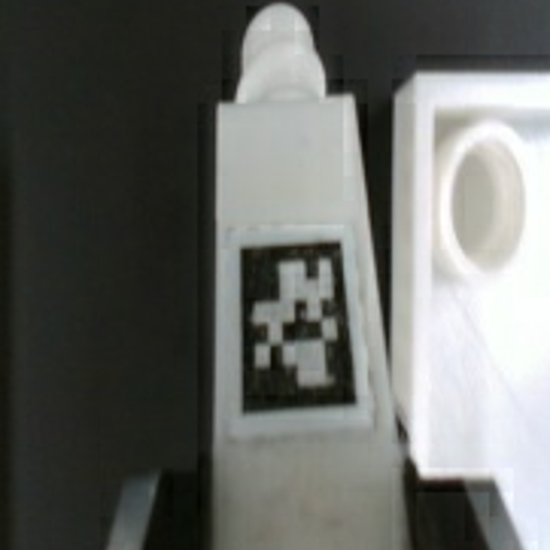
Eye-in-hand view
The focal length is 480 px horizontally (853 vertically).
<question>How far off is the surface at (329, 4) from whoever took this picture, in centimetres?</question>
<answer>18.9 cm</answer>
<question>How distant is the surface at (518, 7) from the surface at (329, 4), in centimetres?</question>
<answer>7.5 cm</answer>
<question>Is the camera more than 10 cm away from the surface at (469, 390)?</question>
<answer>yes</answer>
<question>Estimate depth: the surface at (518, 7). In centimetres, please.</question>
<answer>18.9 cm</answer>
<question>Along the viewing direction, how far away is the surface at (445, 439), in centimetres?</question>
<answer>19.5 cm</answer>
